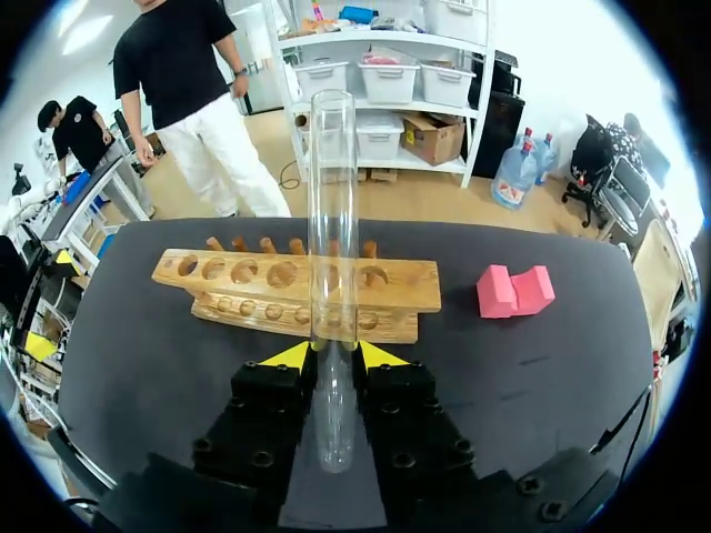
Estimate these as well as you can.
camera to the surface at (390, 257) distance pls
25.8 centimeters
camera to the surface at (329, 110) distance pls
9.9 centimeters
camera to the test tube seen at (333, 199) distance pls
10.1 centimeters
camera to the surface at (193, 361) distance pls
20.1 centimeters
camera to the surface at (469, 178) distance pls
139.0 centimeters
